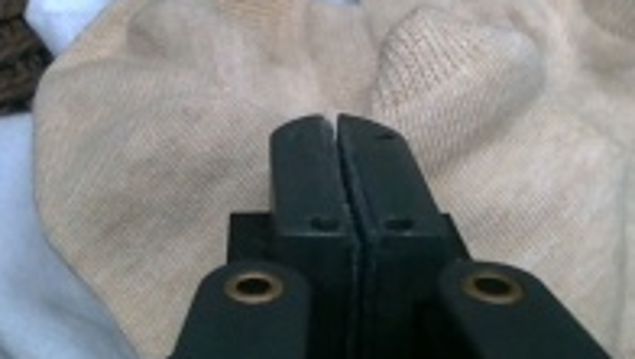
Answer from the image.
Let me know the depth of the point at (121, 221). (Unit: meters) 0.104
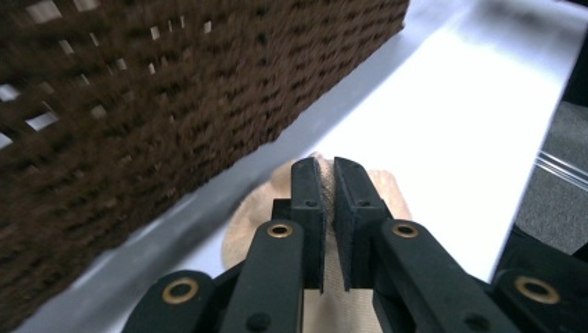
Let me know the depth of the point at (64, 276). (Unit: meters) 0.131
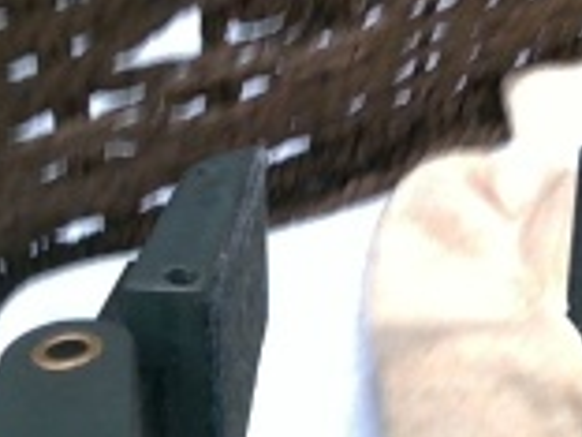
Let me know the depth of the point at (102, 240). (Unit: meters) 0.187
